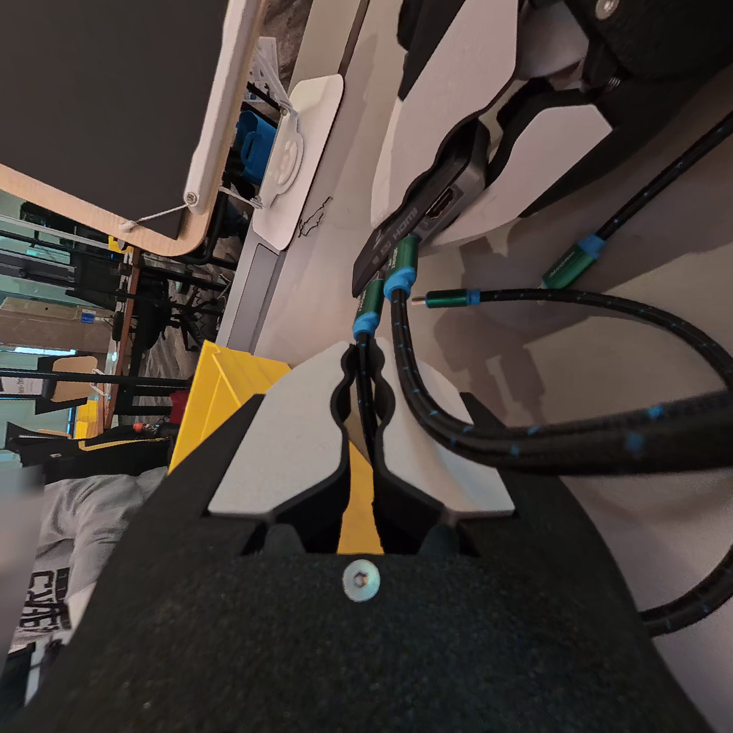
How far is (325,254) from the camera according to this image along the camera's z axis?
37.4 cm

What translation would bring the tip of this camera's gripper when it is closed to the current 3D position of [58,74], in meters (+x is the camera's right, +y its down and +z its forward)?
(-0.290, -0.266, 0.147)

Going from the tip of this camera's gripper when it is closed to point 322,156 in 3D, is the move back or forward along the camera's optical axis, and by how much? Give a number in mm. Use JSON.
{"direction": "forward", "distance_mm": 257}

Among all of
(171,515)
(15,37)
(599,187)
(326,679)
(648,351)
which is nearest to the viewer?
(326,679)

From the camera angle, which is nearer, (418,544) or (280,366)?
(418,544)

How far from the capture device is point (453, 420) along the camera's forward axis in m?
0.072

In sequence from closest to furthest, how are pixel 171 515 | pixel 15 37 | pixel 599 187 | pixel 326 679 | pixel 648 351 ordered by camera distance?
pixel 326 679 < pixel 171 515 < pixel 648 351 < pixel 599 187 < pixel 15 37

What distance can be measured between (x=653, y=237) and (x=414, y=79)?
0.142 metres

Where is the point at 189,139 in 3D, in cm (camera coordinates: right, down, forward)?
(-17.9, -23.1, 31.2)

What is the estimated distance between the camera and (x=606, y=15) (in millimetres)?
92

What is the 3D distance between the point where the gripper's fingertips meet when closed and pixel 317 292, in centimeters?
25.6

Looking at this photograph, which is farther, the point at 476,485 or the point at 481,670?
the point at 476,485

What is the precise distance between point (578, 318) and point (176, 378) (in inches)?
160.93

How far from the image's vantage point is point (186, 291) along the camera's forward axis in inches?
139.34

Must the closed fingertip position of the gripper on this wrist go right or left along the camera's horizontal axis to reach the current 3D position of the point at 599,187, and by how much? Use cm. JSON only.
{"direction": "right", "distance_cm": 13.4}

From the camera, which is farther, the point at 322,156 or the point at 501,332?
the point at 322,156

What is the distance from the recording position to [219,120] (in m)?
0.306

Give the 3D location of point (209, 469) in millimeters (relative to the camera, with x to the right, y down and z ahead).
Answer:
(-36, 24, 71)

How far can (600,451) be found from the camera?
41 mm

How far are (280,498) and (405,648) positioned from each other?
0.113ft

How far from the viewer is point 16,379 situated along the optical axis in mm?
733

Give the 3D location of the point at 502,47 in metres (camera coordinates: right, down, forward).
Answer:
(0.046, -0.107, 0.103)

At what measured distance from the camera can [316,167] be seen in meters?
0.402

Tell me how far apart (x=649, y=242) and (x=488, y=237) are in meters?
0.092

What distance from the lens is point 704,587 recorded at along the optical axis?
13.2 cm

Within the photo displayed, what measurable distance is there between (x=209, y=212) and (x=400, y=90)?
0.313 meters

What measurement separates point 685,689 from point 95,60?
60.0 cm
